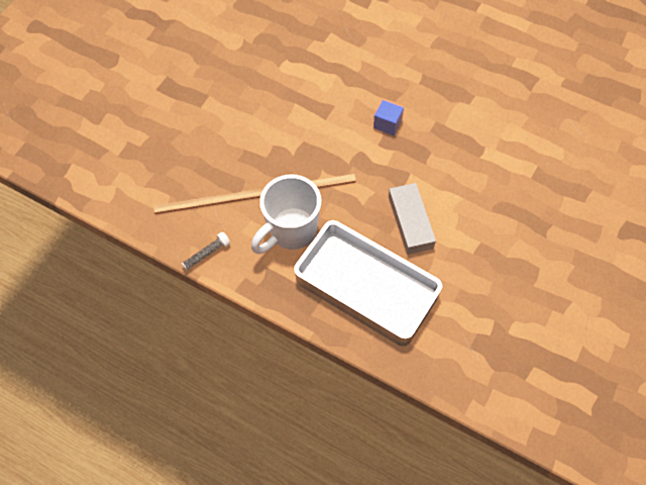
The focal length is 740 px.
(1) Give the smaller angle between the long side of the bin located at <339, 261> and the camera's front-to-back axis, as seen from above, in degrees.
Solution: 55
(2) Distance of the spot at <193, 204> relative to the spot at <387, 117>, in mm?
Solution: 278
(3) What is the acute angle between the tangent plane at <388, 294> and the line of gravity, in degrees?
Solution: 90
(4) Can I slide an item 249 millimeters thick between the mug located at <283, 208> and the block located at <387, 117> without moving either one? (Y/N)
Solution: N
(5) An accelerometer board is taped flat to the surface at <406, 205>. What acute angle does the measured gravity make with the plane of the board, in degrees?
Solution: 90
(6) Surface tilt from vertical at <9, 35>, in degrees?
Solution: 90
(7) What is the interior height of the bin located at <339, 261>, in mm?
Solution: 26
